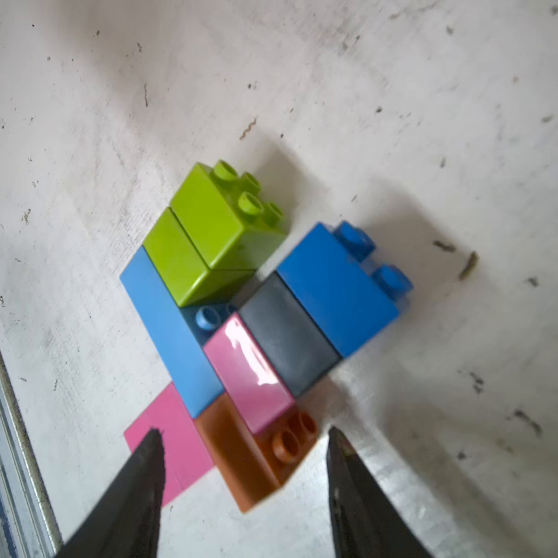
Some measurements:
Find how much the orange brick seen at (x=250, y=463) is above or below the end effector axis, per the wrist camera. Give it in inches. -> Down: 0.2 inches.
do i go right to grab the light blue crossbar? -> No.
TCP to the dark blue brick seen at (x=331, y=289), side/vertical/depth components, in inches? -> Right: 0.9 inches, up: 1.8 inches, forward: 0.5 inches.
The pink brick seen at (x=245, y=373): still ahead of the fingertips after they advance 1.1 inches in the direction they face? -> No.
How far does the hand need to go straight ahead to be even with the light blue crossbar, in inches? -> Roughly 1.2 inches.
For a straight-on approach to the pink brick seen at (x=245, y=373), what lateral and vertical repositioning does the gripper need first, in inches? -> Left: 0.0 inches, up: 0.7 inches.
